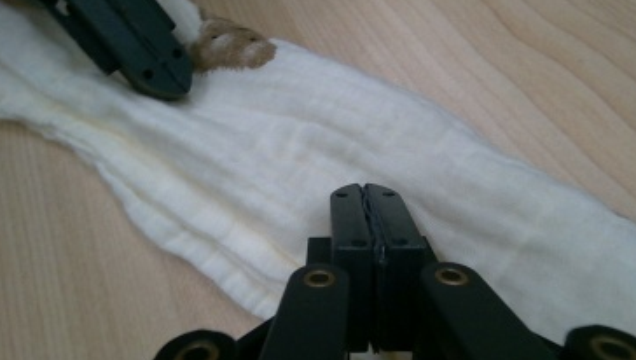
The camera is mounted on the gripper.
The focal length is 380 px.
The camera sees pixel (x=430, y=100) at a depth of 13 cm.
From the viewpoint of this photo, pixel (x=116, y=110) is 12 cm away.
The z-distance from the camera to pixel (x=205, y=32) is 14 cm.
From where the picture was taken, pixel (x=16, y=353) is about 11 cm away.
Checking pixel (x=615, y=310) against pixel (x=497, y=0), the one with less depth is pixel (x=615, y=310).
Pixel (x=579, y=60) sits 13 cm from the camera.
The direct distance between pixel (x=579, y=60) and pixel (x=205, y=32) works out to 13 cm.
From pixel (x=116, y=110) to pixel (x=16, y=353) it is 8 cm.
